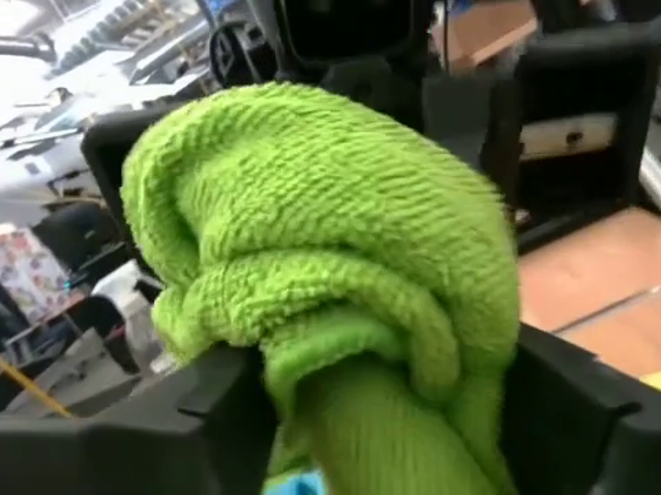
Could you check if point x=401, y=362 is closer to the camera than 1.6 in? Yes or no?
no
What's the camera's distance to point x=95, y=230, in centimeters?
416.2
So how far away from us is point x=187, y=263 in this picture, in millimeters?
94
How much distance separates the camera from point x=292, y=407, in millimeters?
86
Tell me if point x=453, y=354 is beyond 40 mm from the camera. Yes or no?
yes
